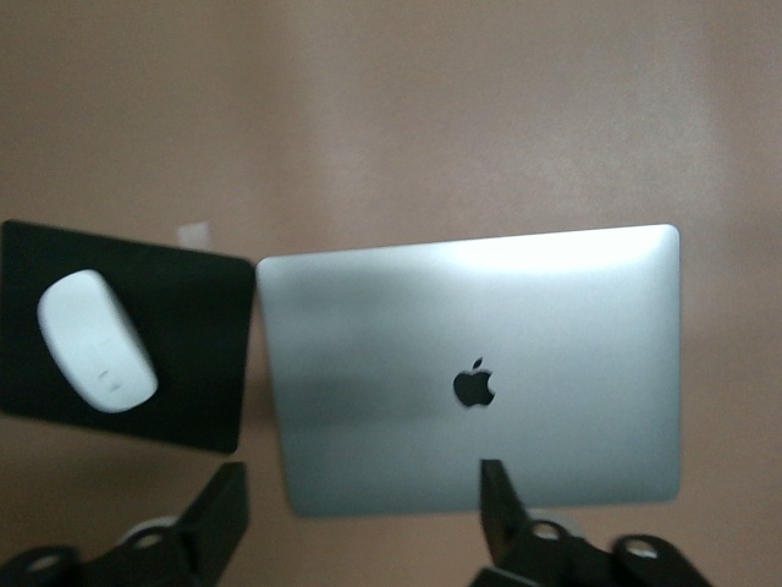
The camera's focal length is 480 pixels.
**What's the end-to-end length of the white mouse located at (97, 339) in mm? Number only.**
111

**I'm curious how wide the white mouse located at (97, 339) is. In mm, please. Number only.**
61

